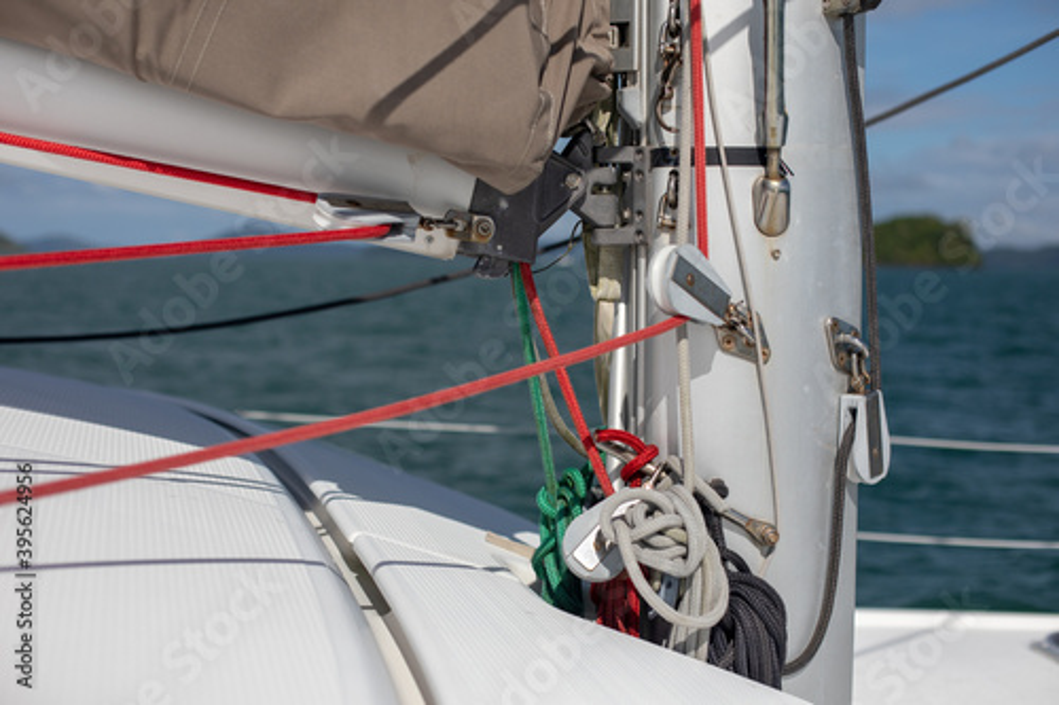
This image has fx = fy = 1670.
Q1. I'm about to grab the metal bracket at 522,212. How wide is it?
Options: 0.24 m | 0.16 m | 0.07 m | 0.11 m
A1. 0.11 m

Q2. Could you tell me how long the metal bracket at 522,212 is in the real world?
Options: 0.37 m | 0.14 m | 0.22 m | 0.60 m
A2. 0.22 m

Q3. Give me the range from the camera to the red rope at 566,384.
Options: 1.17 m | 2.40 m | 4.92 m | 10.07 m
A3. 2.40 m

